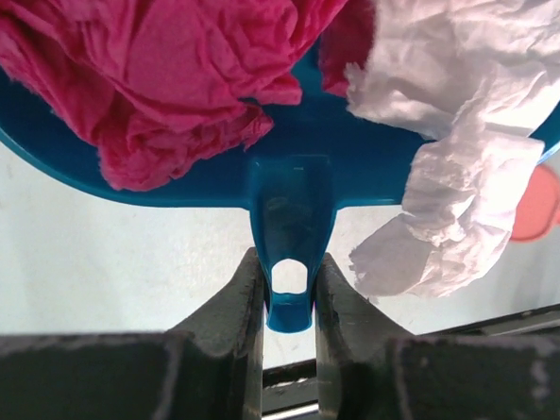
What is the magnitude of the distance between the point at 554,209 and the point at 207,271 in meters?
0.37

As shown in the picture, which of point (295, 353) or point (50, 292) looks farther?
point (295, 353)

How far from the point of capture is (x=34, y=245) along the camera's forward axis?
381mm

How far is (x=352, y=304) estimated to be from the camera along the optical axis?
91mm

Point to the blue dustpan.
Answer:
[295, 175]

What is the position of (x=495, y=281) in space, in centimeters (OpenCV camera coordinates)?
(32.0, 10.6, 58.3)

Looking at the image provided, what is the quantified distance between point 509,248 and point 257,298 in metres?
0.58

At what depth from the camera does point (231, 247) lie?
1.442ft

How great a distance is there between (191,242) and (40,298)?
0.15 metres

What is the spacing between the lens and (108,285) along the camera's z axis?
1.357 feet

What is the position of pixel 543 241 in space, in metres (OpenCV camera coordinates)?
(0.396, 0.047, 0.586)

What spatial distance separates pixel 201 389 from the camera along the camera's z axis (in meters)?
0.05

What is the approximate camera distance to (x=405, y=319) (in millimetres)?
553

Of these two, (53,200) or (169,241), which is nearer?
(53,200)

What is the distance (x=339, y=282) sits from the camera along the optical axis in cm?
10.5

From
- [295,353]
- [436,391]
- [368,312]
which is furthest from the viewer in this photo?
[295,353]

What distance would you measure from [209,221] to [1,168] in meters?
0.18

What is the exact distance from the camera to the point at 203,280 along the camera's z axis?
1.452 ft
